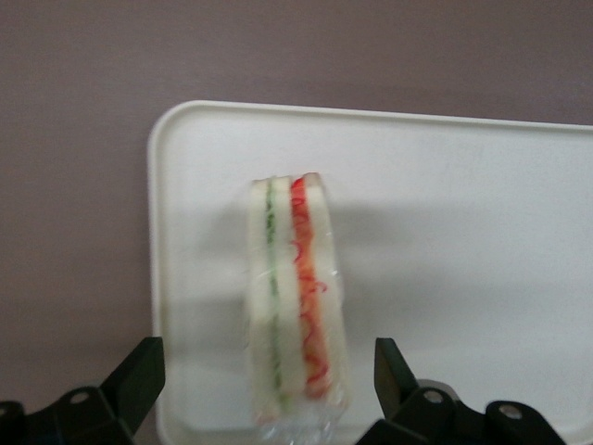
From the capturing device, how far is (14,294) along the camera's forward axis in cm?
25.1

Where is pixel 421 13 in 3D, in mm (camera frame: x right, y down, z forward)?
(83, -146, 243)

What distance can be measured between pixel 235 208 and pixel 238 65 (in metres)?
0.096

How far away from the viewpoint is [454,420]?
0.097 m

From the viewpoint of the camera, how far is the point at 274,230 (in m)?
0.205

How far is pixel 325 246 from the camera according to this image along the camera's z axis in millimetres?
198

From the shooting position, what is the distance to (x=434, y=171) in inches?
10.38

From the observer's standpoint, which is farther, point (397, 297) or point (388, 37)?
point (397, 297)

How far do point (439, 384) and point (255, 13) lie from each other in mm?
313

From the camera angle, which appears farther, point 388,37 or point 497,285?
point 497,285

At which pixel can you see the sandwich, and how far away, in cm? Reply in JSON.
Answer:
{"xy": [292, 297], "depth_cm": 18.4}

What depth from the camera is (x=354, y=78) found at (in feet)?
0.810

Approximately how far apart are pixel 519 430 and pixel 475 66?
24.3 cm

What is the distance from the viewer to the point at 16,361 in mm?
260

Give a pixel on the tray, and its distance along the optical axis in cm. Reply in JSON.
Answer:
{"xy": [462, 233], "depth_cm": 27.5}

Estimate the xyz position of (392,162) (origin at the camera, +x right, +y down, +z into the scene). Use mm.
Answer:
(67, -47, 259)

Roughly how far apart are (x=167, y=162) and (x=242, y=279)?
0.318 feet

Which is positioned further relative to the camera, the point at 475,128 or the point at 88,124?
the point at 475,128

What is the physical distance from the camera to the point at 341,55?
0.798 feet
